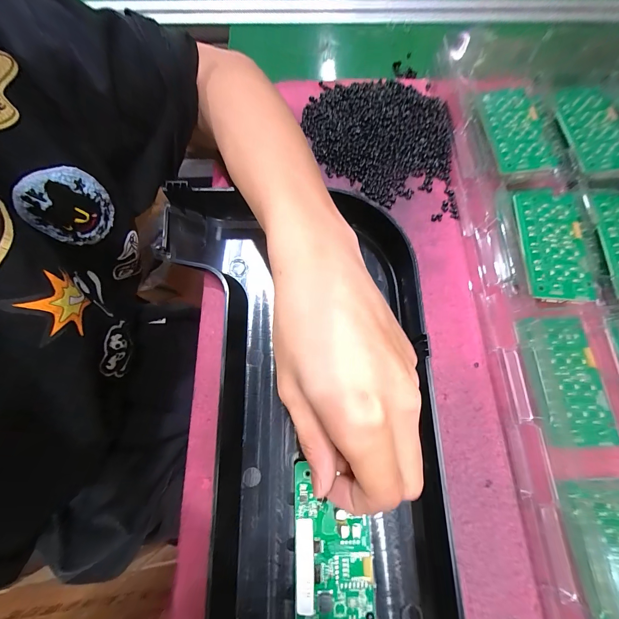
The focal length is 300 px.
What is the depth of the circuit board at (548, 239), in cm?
24.2
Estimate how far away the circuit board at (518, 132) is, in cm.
27.0
